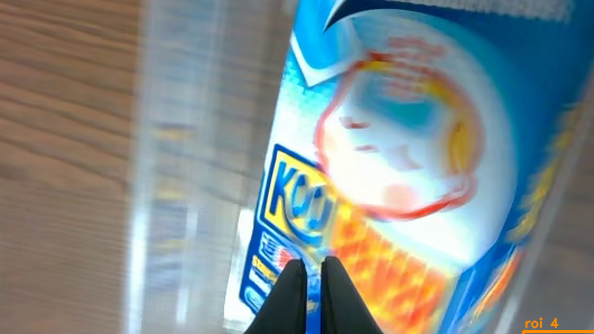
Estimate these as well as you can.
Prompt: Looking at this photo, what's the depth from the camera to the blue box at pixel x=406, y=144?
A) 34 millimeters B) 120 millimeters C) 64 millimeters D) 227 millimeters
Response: B

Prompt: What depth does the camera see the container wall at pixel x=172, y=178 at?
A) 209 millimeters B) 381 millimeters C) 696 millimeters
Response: A

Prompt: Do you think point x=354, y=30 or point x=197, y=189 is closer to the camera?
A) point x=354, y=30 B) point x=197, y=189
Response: A

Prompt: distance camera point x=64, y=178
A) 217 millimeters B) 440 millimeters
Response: A

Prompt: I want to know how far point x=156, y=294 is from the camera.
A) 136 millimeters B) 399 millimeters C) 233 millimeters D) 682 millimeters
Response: C

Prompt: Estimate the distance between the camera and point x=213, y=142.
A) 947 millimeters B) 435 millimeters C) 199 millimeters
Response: C

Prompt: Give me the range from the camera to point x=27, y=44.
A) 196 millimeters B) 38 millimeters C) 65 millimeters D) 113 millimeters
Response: A

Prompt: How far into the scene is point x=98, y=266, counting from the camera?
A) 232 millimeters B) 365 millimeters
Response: A

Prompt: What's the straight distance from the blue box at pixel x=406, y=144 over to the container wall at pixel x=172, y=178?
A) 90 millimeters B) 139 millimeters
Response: B

